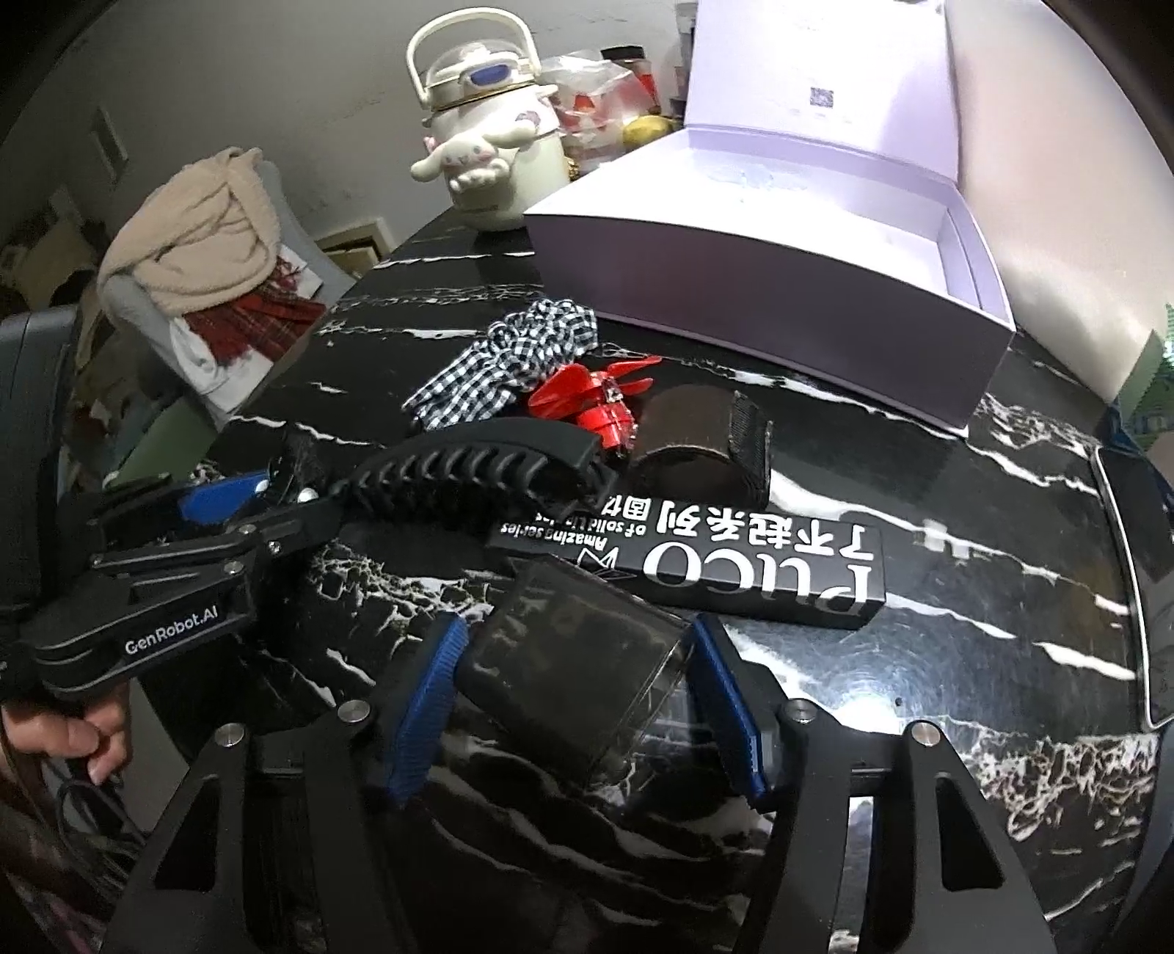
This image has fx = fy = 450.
Hey, how wide's the black PUCO box seen at (784, 568)? -> 2.9 cm
Distance of the lilac gift box seen at (805, 230) from the lens? -> 23.9 cm
Tell me the distance from the camera to the black PUCO box seen at (784, 568). -> 11.1 cm
